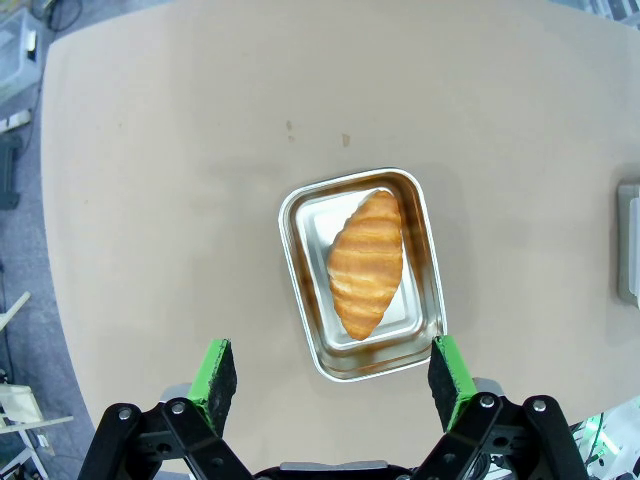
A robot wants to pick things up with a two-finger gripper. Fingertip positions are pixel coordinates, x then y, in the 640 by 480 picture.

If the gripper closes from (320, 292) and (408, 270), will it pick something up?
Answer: Yes

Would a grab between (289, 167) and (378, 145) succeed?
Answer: No

